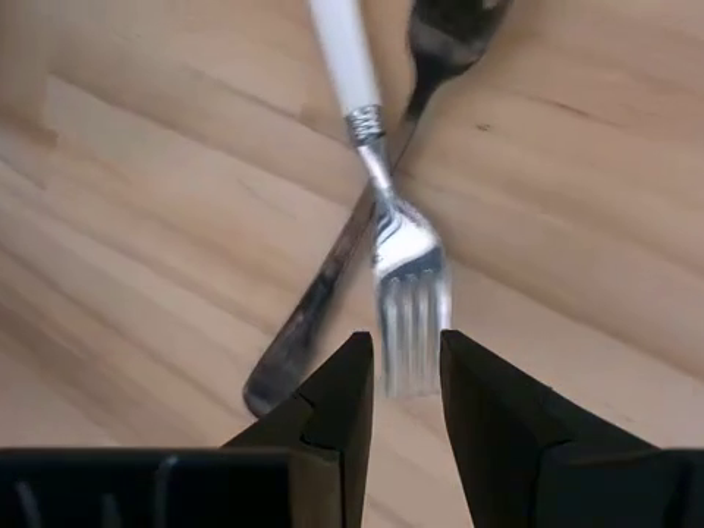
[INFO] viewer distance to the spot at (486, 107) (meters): 0.144
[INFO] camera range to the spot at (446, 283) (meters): 0.148
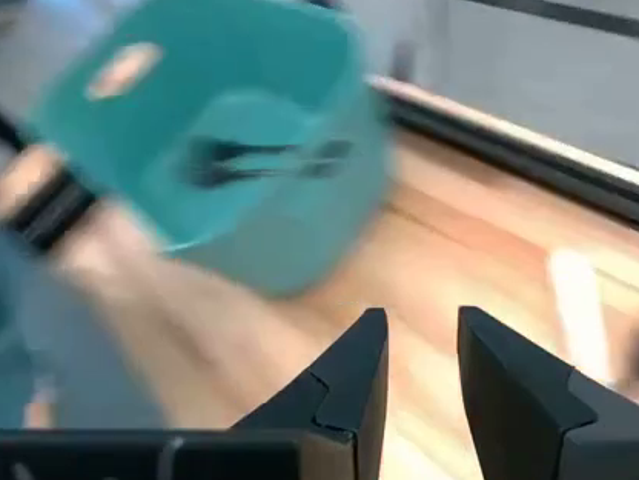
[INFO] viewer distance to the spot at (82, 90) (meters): 0.448
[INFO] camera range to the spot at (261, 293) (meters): 0.371
